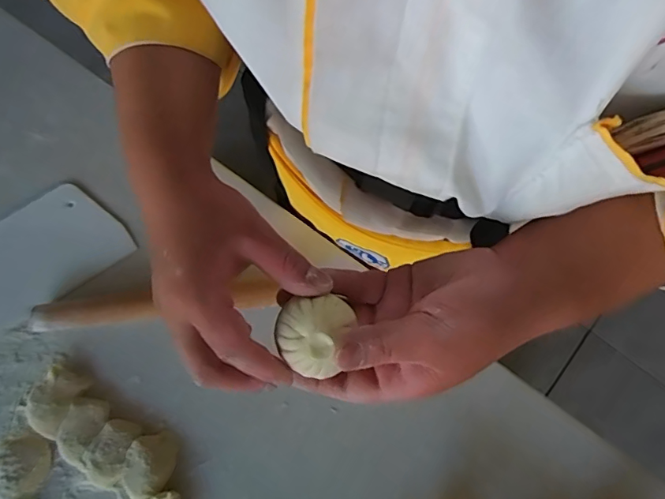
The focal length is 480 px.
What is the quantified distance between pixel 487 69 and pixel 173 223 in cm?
17.2

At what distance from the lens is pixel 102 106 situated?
54.1 cm

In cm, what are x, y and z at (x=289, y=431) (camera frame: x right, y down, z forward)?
(-3.8, 16.3, 42.9)

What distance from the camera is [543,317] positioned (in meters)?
0.270

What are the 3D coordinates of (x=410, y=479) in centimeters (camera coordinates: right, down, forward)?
(6.9, 20.2, 42.2)

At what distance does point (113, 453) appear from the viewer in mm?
413

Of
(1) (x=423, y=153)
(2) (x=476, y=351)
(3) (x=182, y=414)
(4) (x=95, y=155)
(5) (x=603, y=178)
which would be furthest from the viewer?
(4) (x=95, y=155)

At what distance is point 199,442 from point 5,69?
18.66 inches

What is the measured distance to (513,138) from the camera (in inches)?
8.89

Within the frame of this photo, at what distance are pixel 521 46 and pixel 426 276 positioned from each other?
14.6 centimetres

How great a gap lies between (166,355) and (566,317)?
0.341m

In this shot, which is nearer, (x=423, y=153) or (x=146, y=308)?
(x=423, y=153)

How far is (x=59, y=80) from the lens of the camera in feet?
1.802

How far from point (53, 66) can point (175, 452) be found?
45.3 centimetres

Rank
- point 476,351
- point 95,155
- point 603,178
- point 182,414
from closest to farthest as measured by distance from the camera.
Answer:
point 603,178 < point 476,351 < point 182,414 < point 95,155

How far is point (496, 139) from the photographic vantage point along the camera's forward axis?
0.766ft

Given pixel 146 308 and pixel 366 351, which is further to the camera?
pixel 146 308

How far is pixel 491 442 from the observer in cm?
43.0

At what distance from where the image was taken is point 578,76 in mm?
181

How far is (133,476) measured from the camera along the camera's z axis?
408mm

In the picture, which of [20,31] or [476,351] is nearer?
[476,351]

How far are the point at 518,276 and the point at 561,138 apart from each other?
0.292 ft

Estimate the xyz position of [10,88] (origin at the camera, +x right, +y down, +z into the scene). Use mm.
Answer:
(-364, -182, 541)
